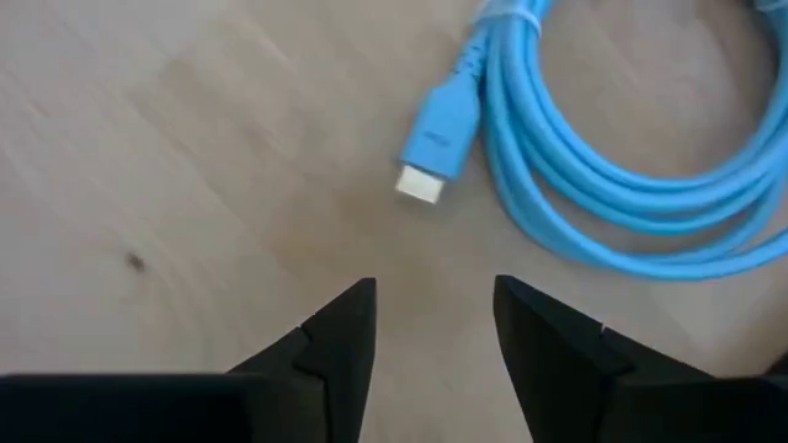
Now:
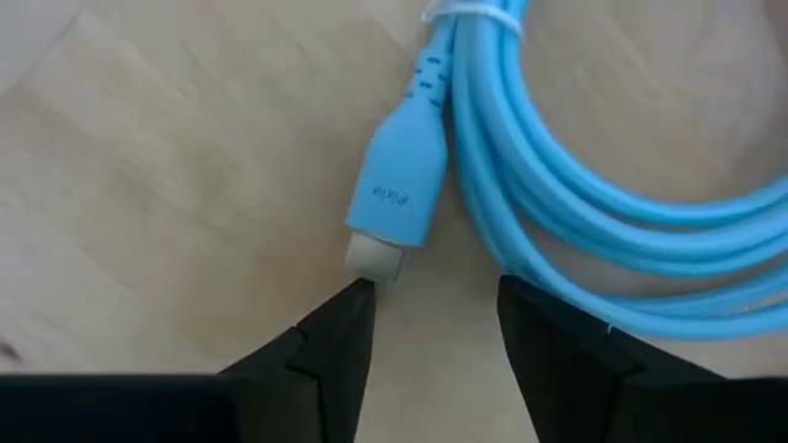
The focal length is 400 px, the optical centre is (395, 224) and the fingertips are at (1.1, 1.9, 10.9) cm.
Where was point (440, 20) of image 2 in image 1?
[482, 22]
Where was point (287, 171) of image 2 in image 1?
[360, 125]
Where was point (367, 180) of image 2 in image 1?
[420, 127]
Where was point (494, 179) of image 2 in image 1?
[513, 135]
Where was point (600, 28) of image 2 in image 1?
[602, 46]
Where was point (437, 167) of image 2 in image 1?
[472, 122]
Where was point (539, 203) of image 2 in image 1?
[546, 157]
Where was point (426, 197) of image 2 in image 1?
[463, 142]
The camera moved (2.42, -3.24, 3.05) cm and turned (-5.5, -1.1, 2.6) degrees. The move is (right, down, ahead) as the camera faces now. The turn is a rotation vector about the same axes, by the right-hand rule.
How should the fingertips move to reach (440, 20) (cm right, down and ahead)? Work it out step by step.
Match in image 1: (482, 22)
Lens distortion: small
Without the rotation = (482, 22) rotated by (5.5, 1.1, -2.6) degrees = (485, -34)
Shift in y = -34 - 20 = -54 px
Pixels from centre = -34 - 224 = -258 px
Depth = (focal length * move down - pixels from centre * move ahead) / shift = (400 * (-3.24) - (-258) * 3.05) / (-54) = (-1296 - (-786.9)) / (-54) = -509.1 / (-54) = 9.4 cm
Right of the camera = (x - centre x) * depth / focal length = (440 - 395) * 9.4 / 400 = 1.1 cm
Down from the camera = (y - centre y) * depth / focal length = (20 - 224) * 9.4 / 400 = -4.8 cm
Offset = (right, down, depth) - fingertips = (1.1, -4.8, 9.4) - (1.1, 1.9, 10.9) = (0.0, -6.7, -1.5) cm
Between the fingers? no
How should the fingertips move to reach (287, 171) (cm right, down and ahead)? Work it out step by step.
Match in image 1: (360, 125)
Lens distortion: small
Without the rotation = (360, 125) rotated by (5.5, 1.1, -2.6) degrees = (361, 85)
Shift in y = 85 - 171 = -86 px
Pixels from centre = 85 - 224 = -139 px
Depth = (focal length * move down - pixels from centre * move ahead) / shift = (400 * (-3.24) - (-139) * 3.05) / (-86) = (-1296 - (-423.95)) / (-86) = -872.05 / (-86) = 10.1 cm
Right of the camera = (x - centre x) * depth / focal length = (287 - 395) * 10.1 / 400 = -2.7 cm
Down from the camera = (y - centre y) * depth / focal length = (171 - 224) * 10.1 / 400 = -1.3 cm
Offset = (right, down, depth) - fingertips = (-2.7, -1.3, 10.1) - (1.1, 1.9, 10.9) = (-3.8, -3.2, -0.8) cm
Between the fingers? no
